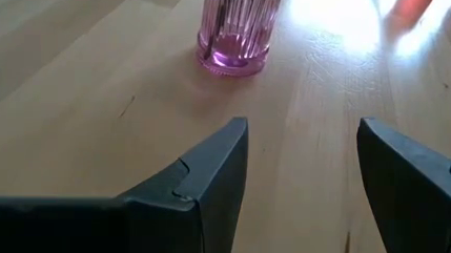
From the wrist cam's viewpoint, getting the tool on the pink ribbed vase means going up.
Measured along the approach axis, the fingertips are short of the pink ribbed vase by 0.173 m.
Measured left/right from the fingertips, the pink ribbed vase sits 0.029 m left.
